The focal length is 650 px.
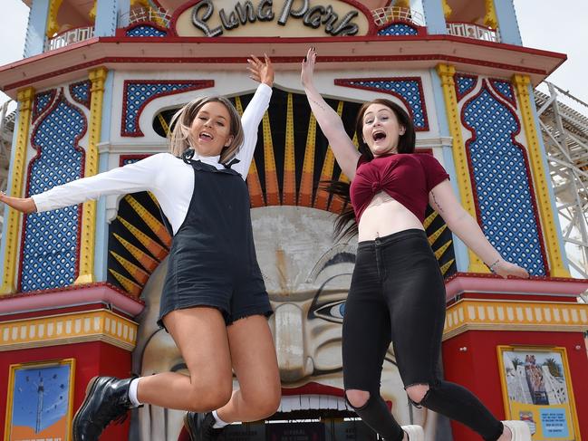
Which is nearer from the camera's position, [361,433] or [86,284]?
[86,284]

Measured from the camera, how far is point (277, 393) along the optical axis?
314cm

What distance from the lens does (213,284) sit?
3074 millimetres

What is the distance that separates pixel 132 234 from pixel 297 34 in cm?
408

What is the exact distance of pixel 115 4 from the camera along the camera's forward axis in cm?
1066

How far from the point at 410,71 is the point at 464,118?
1143mm

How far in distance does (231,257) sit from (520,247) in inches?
286

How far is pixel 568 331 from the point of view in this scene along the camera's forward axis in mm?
8844

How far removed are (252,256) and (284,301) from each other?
6121mm

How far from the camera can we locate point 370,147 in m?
3.73

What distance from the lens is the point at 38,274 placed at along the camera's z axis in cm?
933

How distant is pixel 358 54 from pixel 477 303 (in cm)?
426

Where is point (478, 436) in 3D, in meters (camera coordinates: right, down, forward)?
(2.34, 2.74, 8.18)

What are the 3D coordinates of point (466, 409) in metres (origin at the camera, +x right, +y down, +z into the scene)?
(0.82, 0.90, 3.07)

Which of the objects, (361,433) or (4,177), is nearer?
(361,433)

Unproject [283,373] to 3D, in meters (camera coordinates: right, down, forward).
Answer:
(-0.15, 2.13, 9.00)

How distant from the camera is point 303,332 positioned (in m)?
9.20

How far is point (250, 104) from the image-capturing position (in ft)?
12.9

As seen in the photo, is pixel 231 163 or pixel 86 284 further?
pixel 86 284

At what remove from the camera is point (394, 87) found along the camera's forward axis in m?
10.2

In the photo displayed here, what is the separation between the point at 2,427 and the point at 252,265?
682cm

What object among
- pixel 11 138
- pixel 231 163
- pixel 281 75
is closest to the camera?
pixel 231 163

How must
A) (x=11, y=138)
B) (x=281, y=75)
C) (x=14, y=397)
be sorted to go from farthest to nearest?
(x=11, y=138) → (x=281, y=75) → (x=14, y=397)
